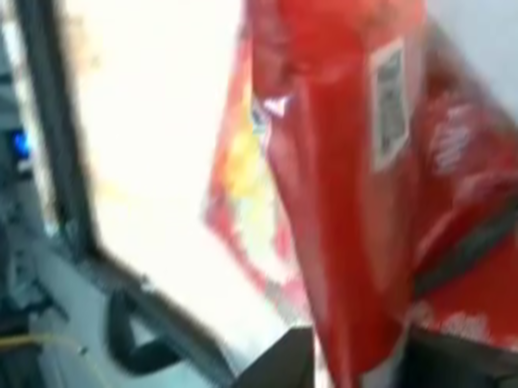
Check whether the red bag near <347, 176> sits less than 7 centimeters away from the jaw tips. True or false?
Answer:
True.
